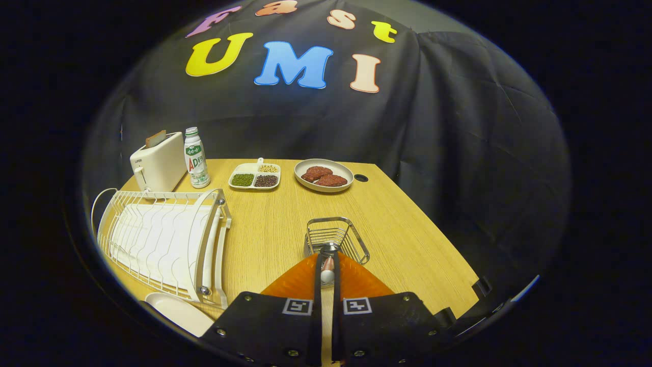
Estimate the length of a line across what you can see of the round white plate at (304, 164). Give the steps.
Physical span ≈ 20.7 cm
Edges: (294, 169), (352, 181)
Span in the image = √((352 - 294)² + (181 - 169)²) = 59 px
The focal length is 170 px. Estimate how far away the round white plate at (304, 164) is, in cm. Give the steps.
Distance = focal length × physical span / span in the image = 170 × 20.7 / 59 = 59.6 cm
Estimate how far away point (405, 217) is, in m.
0.430
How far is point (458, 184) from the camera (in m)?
0.665
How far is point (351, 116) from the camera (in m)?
0.792
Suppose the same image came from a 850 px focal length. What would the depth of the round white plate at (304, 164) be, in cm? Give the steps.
Distance = focal length × physical span / span in the image = 850 × 20.7 / 59 = 298.2 cm
